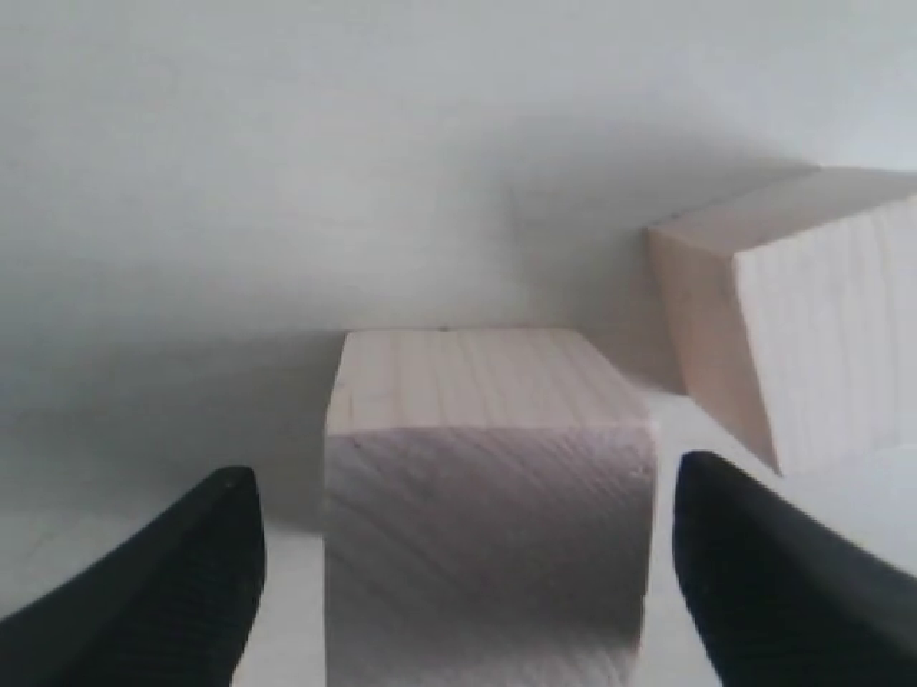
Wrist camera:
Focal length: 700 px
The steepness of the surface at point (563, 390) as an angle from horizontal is 90°.
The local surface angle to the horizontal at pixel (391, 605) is 0°.
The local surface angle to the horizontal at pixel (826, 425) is 1°.
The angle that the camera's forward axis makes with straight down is 16°.
